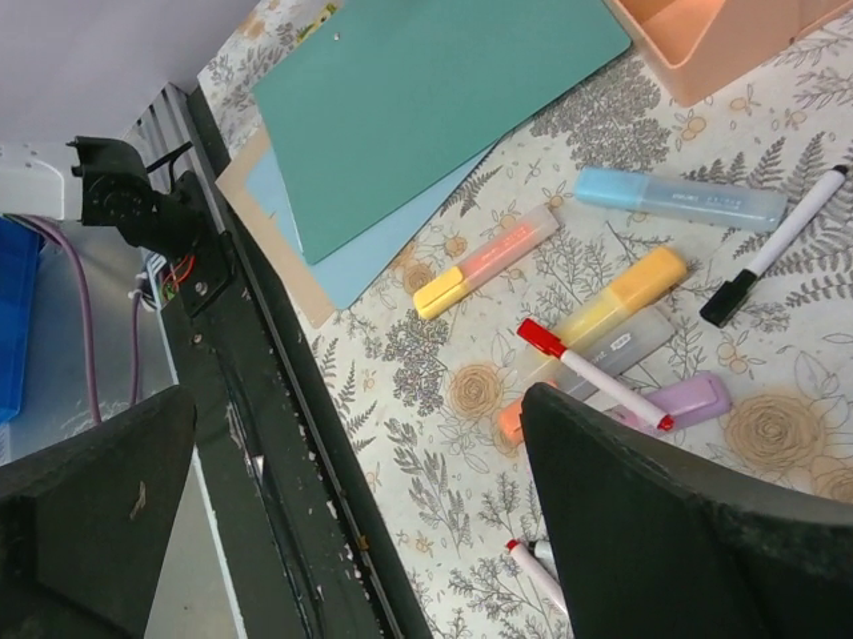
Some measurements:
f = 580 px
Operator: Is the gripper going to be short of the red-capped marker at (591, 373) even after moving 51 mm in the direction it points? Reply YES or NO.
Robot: YES
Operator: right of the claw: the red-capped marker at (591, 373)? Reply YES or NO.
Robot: YES
